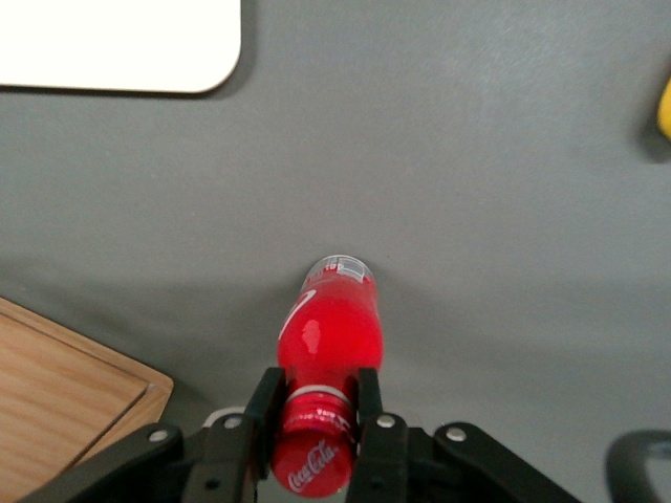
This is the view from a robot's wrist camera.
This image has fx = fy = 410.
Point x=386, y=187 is zero centimetres above the work surface.
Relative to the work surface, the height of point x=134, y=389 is four centimetres.
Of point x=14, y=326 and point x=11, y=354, point x=14, y=326 is lower.
